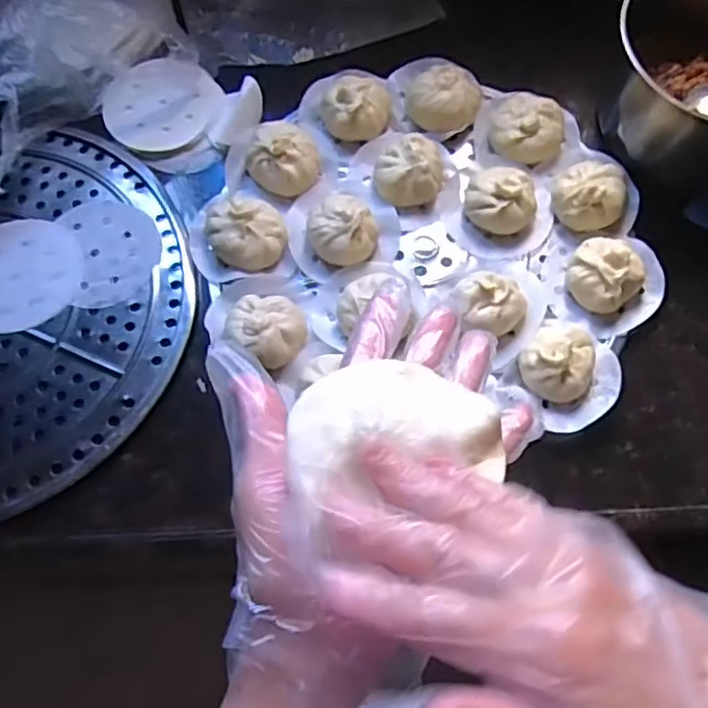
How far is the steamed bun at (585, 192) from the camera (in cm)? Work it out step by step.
Endpoints: (551, 197), (628, 197)
Actual span ≈ 6.5 cm
Span in the image = 628 − 551 = 77 px
Focal length ≈ 650 px
Distance = focal length × actual span ÷ span in the image = 650 × 6.5 ÷ 77 = 54.9 cm
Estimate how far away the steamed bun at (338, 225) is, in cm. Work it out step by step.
Endpoints: (342, 192), (342, 267)
Actual span ≈ 6.1 cm
Span in the image = 267 − 192 = 75 px
Distance = focal length × actual span ÷ span in the image = 650 × 6.1 ÷ 75 = 52.9 cm
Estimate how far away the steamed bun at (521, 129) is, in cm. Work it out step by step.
Endpoints: (487, 129), (565, 129)
Actual span ≈ 6.9 cm
Span in the image = 565 − 487 = 78 px
Distance = focal length × actual span ÷ span in the image = 650 × 6.9 ÷ 78 = 57.5 cm
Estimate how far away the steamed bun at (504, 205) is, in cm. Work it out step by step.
Endpoints: (463, 202), (536, 202)
Actual span ≈ 6.1 cm
Span in the image = 536 − 463 = 73 px
Distance = focal length × actual span ÷ span in the image = 650 × 6.1 ÷ 73 = 54.3 cm
